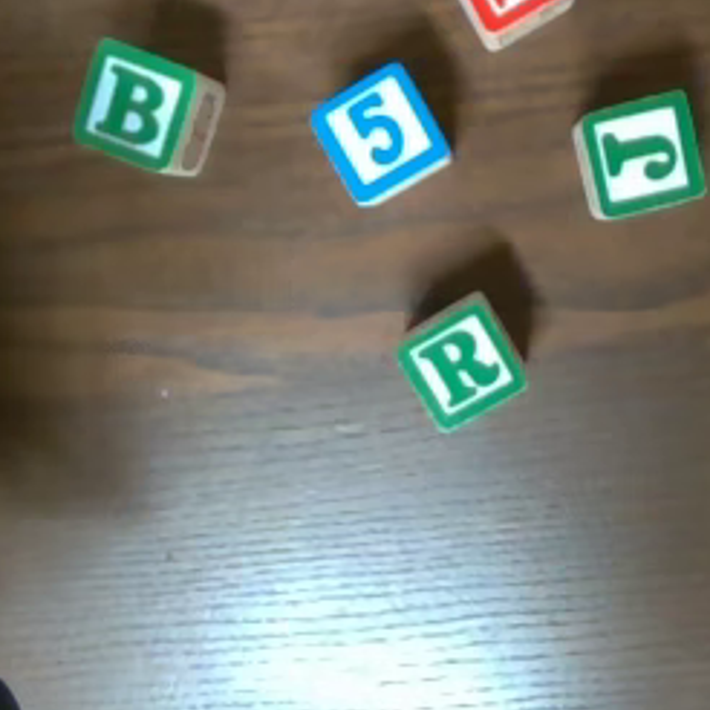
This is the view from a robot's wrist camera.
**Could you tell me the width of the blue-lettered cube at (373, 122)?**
32 mm.

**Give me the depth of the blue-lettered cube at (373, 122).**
263 mm.

